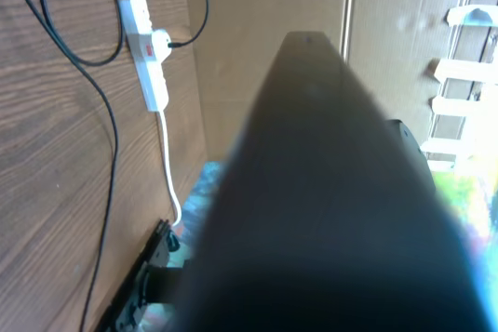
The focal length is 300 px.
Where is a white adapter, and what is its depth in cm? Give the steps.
Pixel: (147, 40)
Opposite edges: (133, 57), (168, 46)
Size in the image = sqrt((168 - 133)^2 + (57 - 46)^2) = 37 px
Physical size: about 6.4 cm
Distance = focal length * physical size / size in the image = 300 * 6.4 / 37 = 51.9 cm
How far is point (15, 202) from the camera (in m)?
0.306
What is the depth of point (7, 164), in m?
0.296
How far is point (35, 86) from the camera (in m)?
0.326
